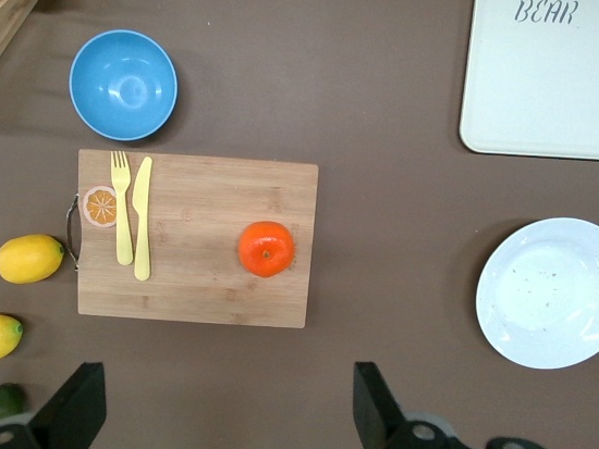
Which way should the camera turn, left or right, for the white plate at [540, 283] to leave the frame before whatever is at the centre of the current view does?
Left.
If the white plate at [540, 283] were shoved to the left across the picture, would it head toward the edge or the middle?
The middle.
